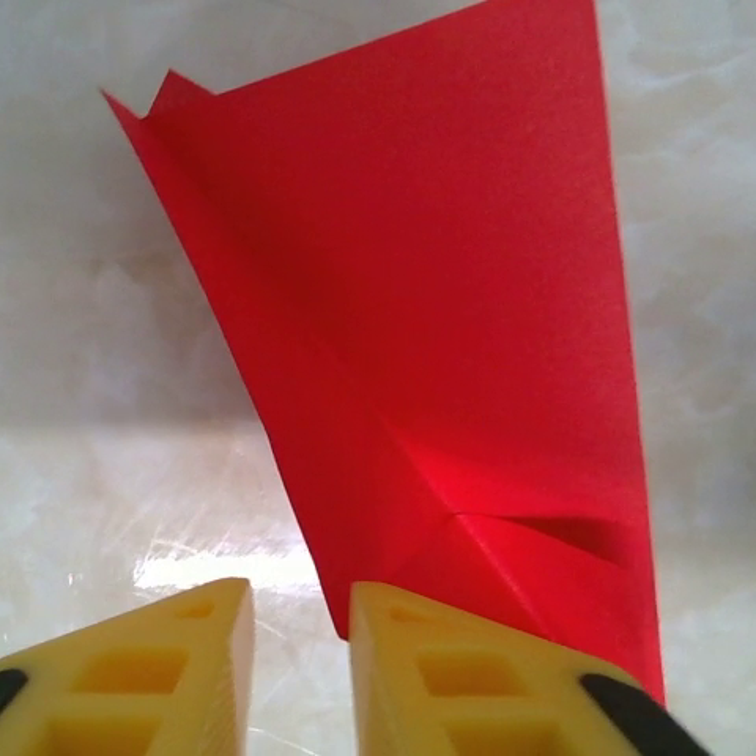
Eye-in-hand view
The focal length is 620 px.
Q: From the fingertips, how would one move along the gripper's axes to arrive at the red paper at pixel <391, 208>? (Unit: mm)
A: right by 17, up by 49 and forward by 55
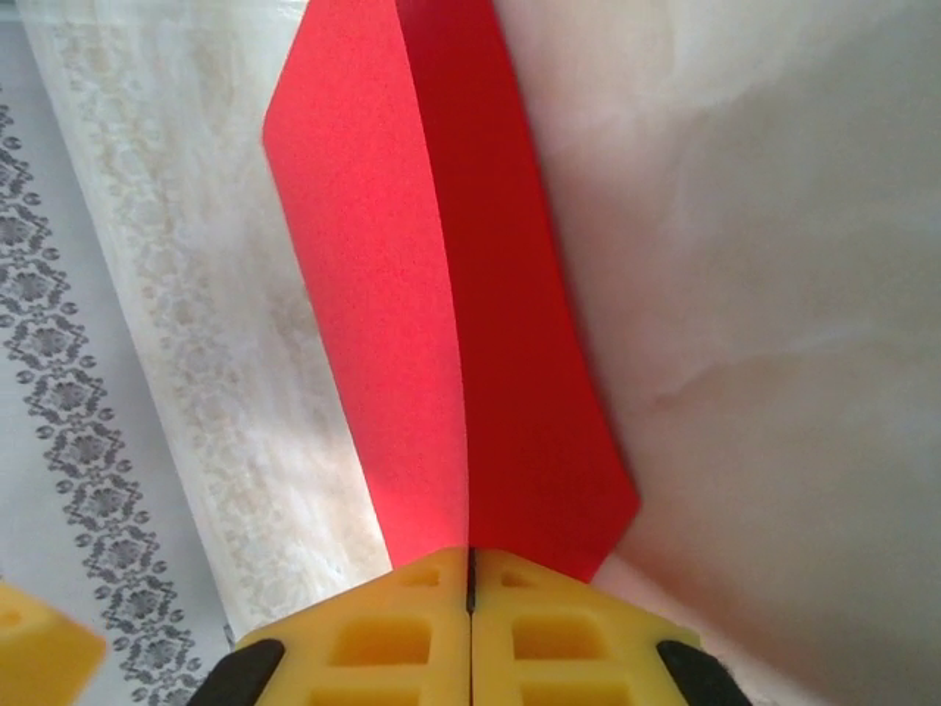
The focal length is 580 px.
Q: From the fingertips, how would one move along the gripper's axes to arrive at the red paper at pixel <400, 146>? (Unit: mm)
A: left by 13, up by 62 and forward by 38
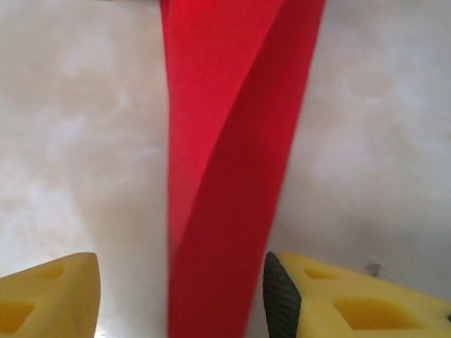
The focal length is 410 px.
Q: From the fingertips, how would one move along the gripper's axes to arrive at the red paper at pixel <239, 39>? (Unit: mm)
A: right by 14, up by 45 and forward by 35
